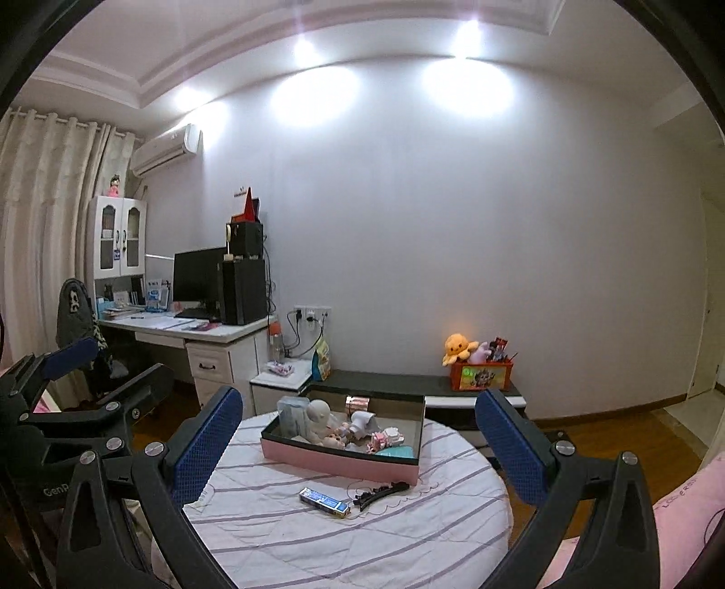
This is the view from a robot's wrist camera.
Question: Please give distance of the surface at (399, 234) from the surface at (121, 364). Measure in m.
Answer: 2.000 m

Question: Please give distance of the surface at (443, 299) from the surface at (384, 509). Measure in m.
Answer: 1.302 m

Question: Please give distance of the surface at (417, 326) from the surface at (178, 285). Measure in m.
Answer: 1.628 m

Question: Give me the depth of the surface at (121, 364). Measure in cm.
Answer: 136.4 cm

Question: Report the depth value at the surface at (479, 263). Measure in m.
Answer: 1.432 m

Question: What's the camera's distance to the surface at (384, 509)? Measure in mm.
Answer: 324 mm

